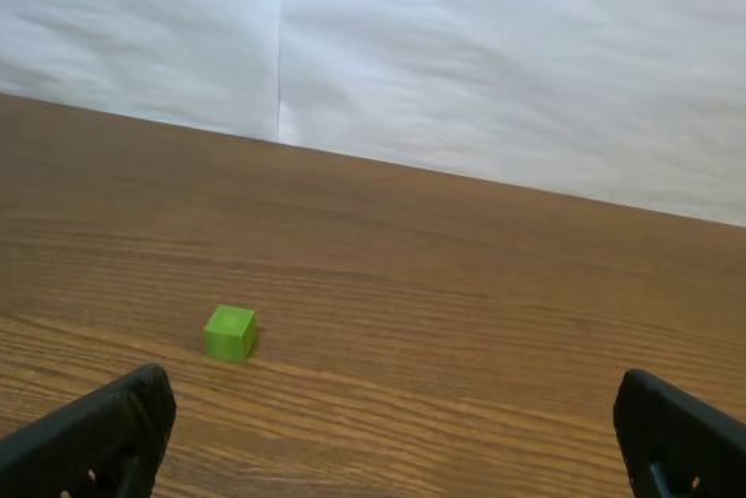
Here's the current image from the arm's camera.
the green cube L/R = Left
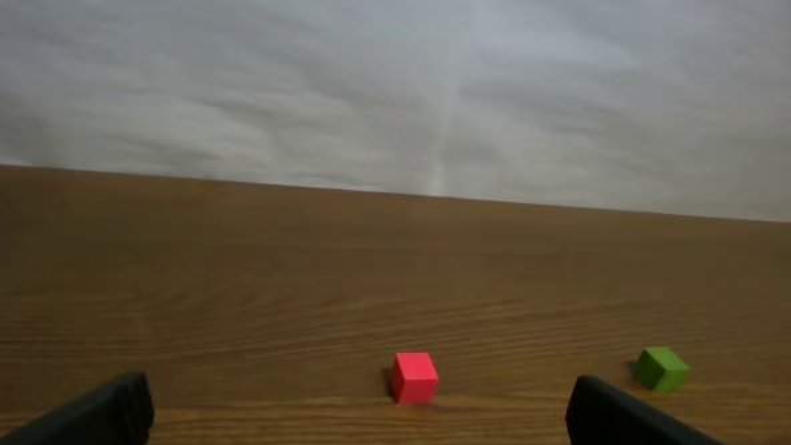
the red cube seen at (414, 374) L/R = Right
